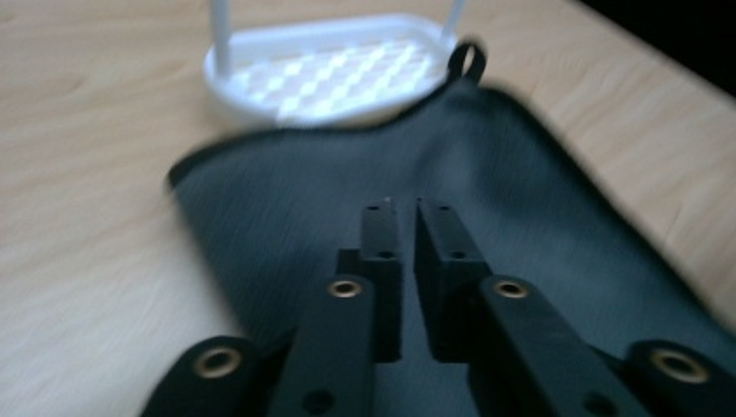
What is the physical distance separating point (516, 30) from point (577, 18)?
11.7 centimetres

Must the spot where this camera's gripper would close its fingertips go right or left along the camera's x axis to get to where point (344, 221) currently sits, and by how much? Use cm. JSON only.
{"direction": "left", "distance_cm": 2.0}

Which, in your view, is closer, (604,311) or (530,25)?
(604,311)

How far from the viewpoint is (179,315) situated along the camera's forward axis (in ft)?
0.448

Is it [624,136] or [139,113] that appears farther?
[624,136]

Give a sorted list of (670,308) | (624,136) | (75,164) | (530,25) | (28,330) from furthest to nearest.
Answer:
(530,25) > (624,136) > (670,308) > (75,164) > (28,330)

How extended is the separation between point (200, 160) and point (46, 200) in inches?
2.68

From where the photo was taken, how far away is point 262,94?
0.652 feet

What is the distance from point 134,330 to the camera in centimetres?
13.0

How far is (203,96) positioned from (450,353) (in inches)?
7.50

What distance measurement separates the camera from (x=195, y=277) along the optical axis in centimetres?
14.6

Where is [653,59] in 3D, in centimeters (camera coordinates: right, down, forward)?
(30.3, -15.8, 39.7)

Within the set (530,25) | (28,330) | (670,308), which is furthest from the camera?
(530,25)

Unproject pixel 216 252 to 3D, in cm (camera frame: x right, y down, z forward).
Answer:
(-5.3, 1.5, 13.2)

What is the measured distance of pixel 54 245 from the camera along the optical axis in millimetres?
140

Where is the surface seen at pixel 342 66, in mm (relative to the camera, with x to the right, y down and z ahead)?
(-16, -88, 233)

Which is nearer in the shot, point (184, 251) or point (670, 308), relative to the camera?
point (184, 251)

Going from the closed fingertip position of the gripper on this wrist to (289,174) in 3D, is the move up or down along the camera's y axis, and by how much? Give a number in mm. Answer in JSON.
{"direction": "up", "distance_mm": 22}

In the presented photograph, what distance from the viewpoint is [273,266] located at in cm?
13.0

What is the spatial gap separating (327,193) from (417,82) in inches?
4.54

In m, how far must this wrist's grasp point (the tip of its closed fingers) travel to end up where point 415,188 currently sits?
0.083

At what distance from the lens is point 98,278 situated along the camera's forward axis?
0.137 metres

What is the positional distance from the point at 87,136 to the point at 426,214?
168mm

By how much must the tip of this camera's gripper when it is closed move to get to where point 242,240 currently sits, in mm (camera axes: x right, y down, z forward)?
(-54, 4, 20)

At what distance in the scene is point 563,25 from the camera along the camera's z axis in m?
0.397

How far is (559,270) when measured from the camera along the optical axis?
7.27 inches
